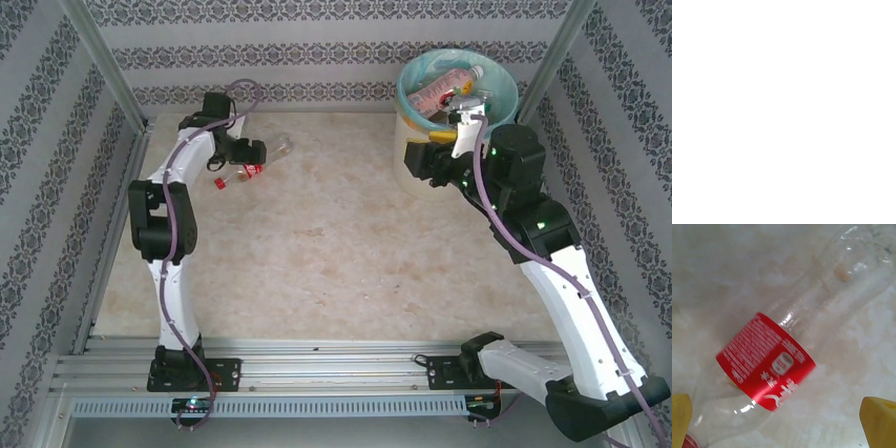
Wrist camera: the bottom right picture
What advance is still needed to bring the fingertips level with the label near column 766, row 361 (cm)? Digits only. 2.7
